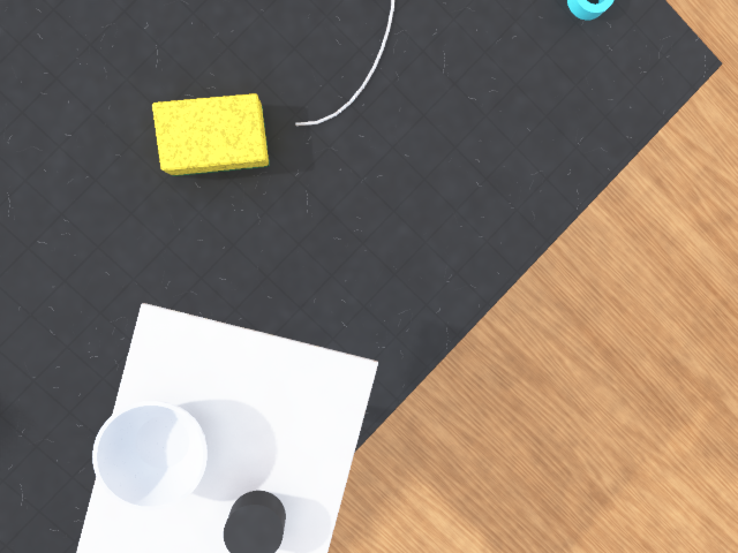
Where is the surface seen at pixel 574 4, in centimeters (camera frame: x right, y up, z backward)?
(25.0, 33.1, -60.2)

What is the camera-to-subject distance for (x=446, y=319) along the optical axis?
615 millimetres

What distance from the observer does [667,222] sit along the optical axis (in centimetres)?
137.1

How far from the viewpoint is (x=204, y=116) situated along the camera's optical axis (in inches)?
21.36

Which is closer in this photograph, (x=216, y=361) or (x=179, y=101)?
(x=216, y=361)

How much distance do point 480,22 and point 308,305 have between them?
404 millimetres

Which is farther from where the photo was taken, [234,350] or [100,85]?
[100,85]

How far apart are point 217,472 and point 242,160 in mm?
322

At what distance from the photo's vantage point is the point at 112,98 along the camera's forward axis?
0.57 metres

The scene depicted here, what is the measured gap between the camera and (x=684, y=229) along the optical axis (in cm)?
137.6

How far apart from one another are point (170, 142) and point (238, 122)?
0.251 ft

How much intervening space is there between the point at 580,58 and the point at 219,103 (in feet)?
1.45

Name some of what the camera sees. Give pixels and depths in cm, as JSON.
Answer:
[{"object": "sponge", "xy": [211, 135], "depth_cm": 54.4}, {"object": "bowl", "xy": [150, 455], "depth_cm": 40.0}, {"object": "cap", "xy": [255, 523], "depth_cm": 38.9}]

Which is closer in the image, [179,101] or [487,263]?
[179,101]

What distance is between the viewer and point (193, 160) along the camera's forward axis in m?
0.54

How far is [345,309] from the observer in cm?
60.4

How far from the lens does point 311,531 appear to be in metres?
0.42

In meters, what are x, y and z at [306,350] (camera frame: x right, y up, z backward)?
(-0.052, -0.062, -0.412)
